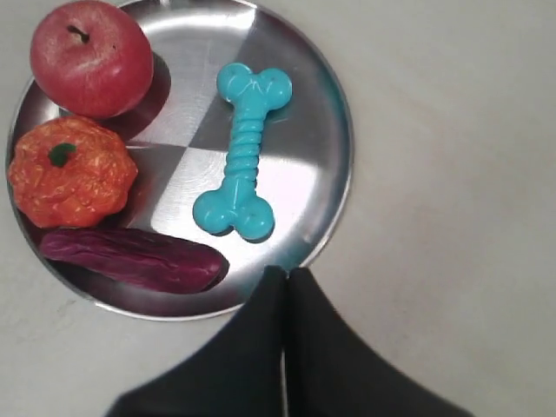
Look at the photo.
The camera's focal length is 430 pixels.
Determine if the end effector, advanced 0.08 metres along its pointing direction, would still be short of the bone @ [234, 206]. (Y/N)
Y
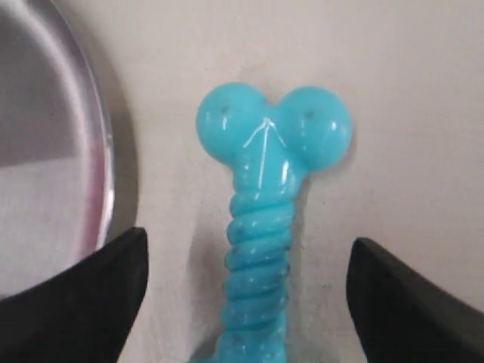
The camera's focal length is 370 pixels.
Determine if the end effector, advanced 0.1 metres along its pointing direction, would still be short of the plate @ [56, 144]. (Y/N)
N
